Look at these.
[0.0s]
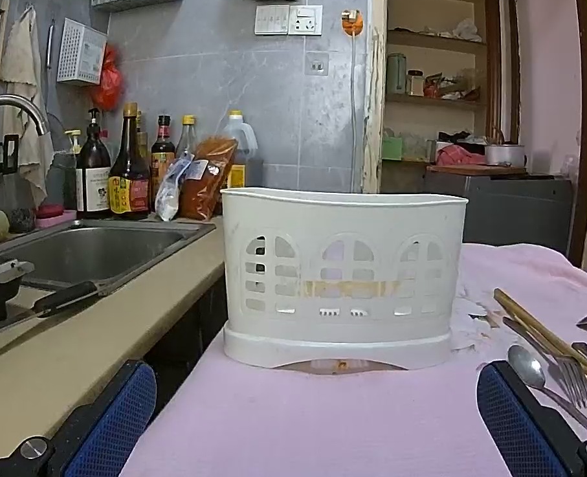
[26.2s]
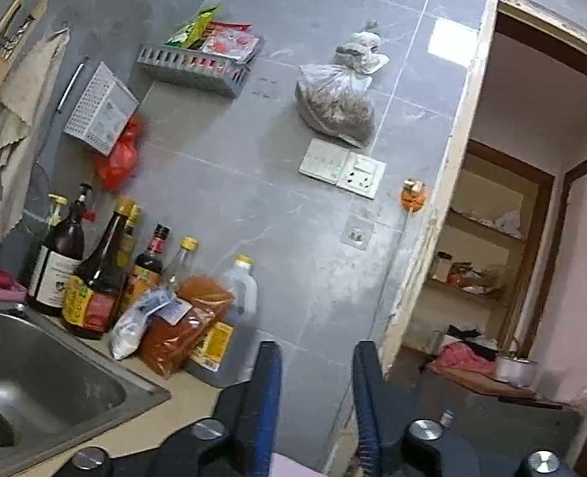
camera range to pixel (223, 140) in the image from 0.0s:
91 centimetres.
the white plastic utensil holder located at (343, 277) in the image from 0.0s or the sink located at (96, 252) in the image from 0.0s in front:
The white plastic utensil holder.
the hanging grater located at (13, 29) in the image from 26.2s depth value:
47 centimetres.
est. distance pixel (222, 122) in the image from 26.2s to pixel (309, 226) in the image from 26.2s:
32 centimetres.
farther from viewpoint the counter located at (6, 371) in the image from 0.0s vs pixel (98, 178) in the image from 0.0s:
Pixel (98, 178) in the image from 0.0s.
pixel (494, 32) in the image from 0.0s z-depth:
189 centimetres.
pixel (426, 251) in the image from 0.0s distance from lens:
27 centimetres.
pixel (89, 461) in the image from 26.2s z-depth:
6 centimetres.
